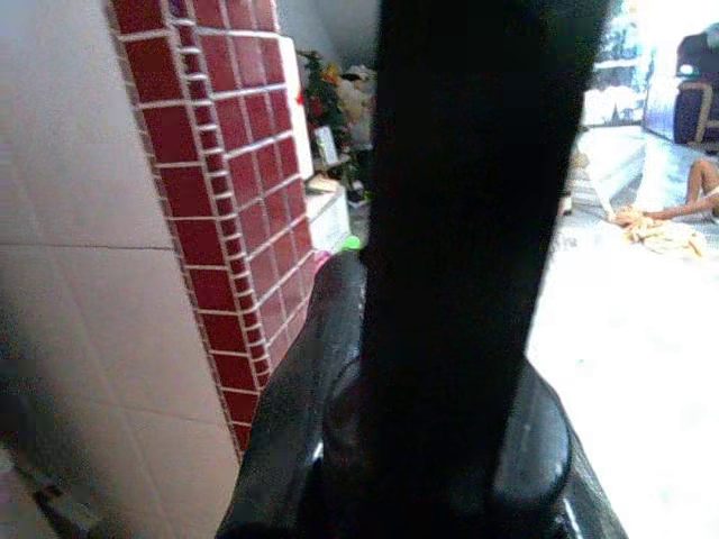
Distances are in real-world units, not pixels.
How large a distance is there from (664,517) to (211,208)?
102.9cm

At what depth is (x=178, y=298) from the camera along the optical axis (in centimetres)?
46.7

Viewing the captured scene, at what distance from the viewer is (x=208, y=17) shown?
36.1 centimetres

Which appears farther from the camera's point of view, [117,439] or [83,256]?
[117,439]

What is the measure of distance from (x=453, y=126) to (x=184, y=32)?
1.186 feet

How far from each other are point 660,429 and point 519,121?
1286mm

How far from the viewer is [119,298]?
0.499m

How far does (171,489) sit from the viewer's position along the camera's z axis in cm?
66.0

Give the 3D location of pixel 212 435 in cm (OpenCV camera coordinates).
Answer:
(-18.4, 20.7, 55.8)

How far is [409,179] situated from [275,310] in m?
0.450

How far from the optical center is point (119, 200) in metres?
0.432

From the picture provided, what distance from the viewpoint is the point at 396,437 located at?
5.8 centimetres

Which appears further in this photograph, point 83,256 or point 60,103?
point 83,256

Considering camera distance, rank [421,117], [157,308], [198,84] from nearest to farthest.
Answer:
[421,117] < [198,84] < [157,308]

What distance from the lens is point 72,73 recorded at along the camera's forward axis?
384 millimetres

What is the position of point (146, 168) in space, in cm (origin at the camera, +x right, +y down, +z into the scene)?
(-19.1, -8.7, 40.3)

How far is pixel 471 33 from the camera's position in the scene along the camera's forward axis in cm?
4.7

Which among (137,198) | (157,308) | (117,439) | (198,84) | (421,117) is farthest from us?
(117,439)

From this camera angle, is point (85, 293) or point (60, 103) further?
point (85, 293)

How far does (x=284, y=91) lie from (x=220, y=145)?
0.480ft

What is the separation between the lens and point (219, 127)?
380mm

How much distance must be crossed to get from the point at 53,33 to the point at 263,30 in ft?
0.578

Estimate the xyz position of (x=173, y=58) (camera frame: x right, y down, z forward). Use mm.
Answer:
(-143, -157, 344)
